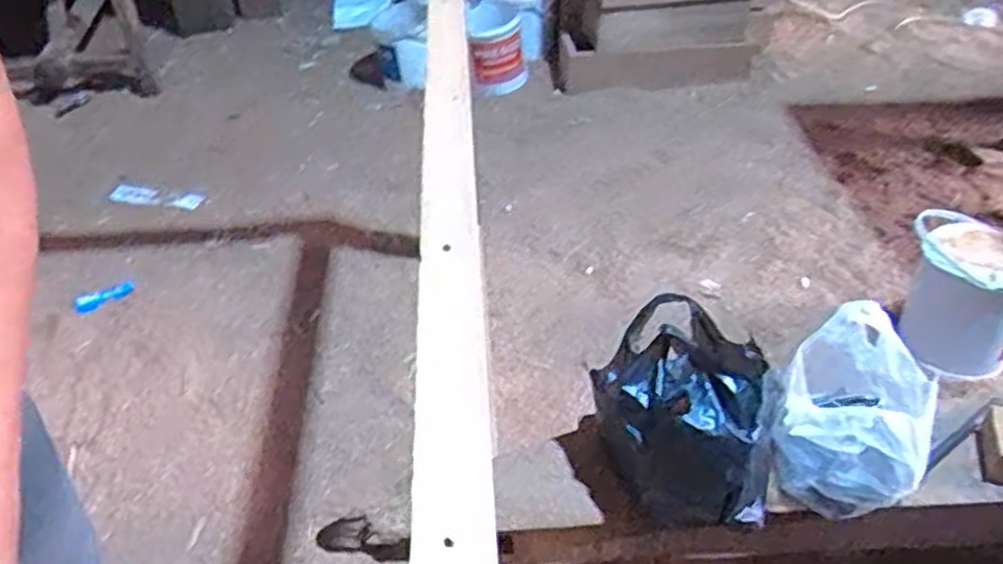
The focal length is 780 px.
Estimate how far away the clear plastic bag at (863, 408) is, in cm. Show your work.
Opposite edges: (853, 300), (853, 517)
Physical size ≈ 21.8 cm
Size in pixels = 517 − 300 = 217 px
Distance = focal length × physical size / size in pixels = 780 × 21.8 / 217 = 78.4 cm
